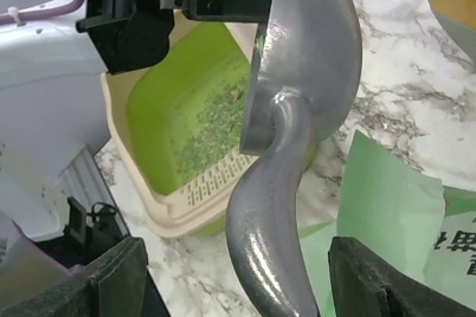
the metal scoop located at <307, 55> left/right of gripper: right
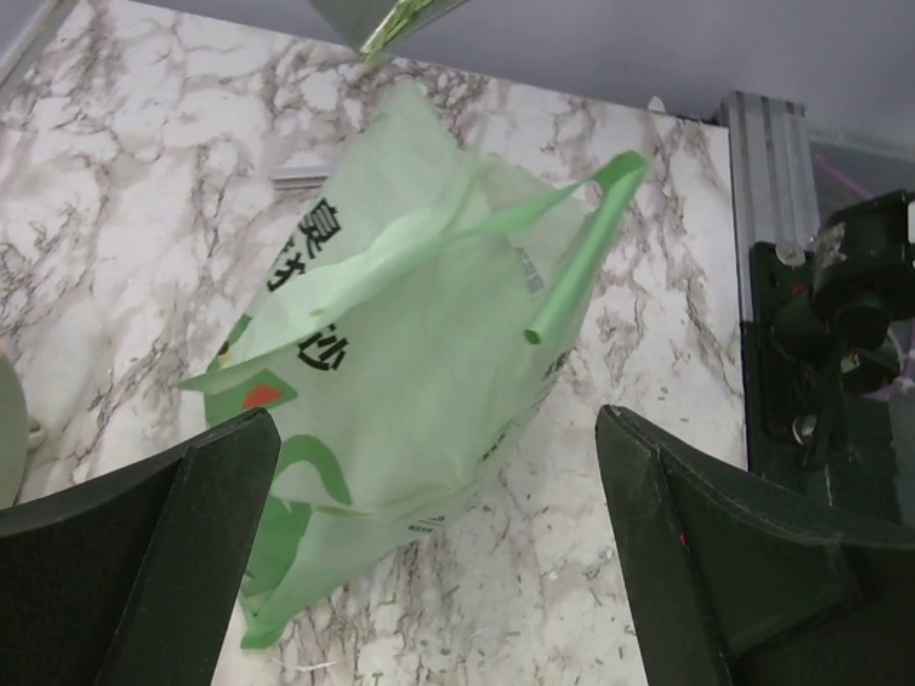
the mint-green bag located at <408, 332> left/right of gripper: left
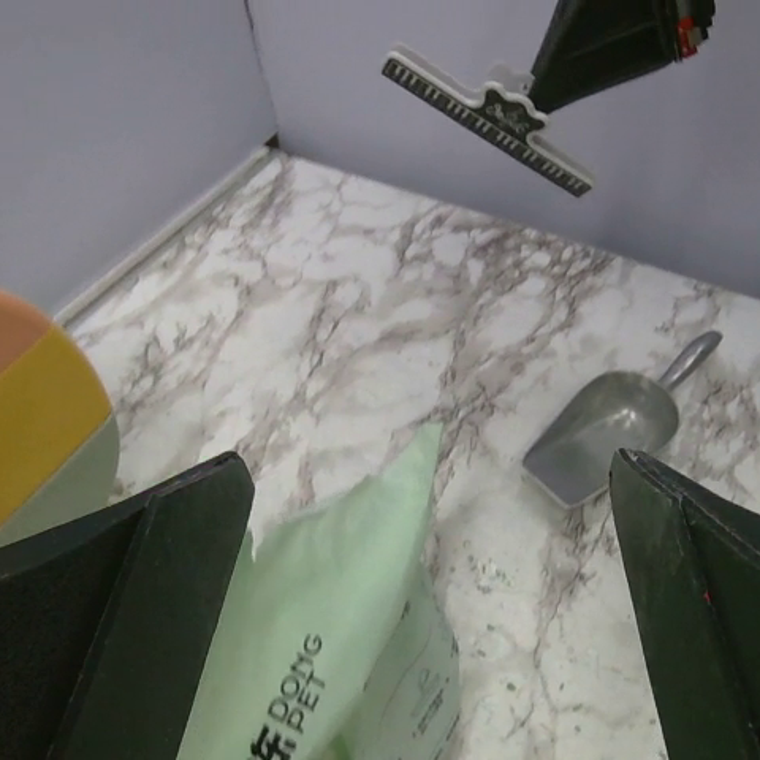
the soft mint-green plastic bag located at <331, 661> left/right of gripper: left
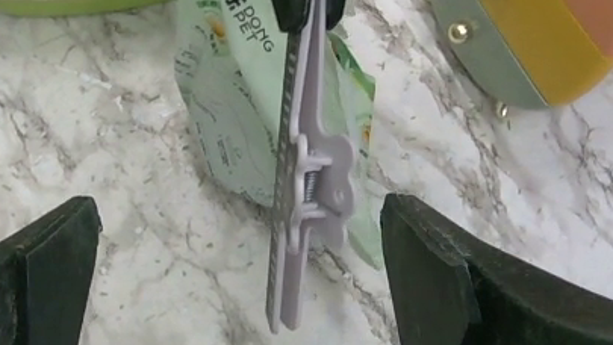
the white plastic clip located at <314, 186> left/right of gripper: right
